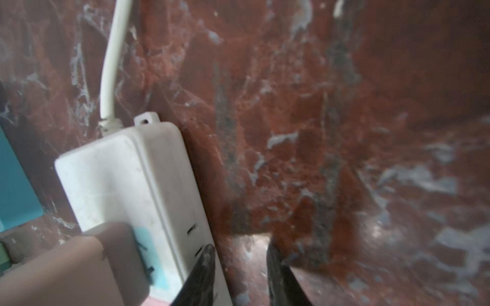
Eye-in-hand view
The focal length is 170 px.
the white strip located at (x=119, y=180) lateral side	left
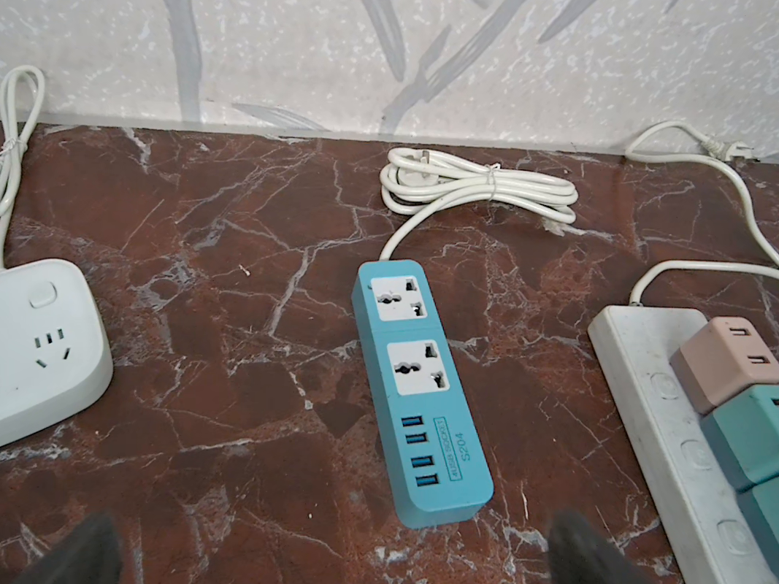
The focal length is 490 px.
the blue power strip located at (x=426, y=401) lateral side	right
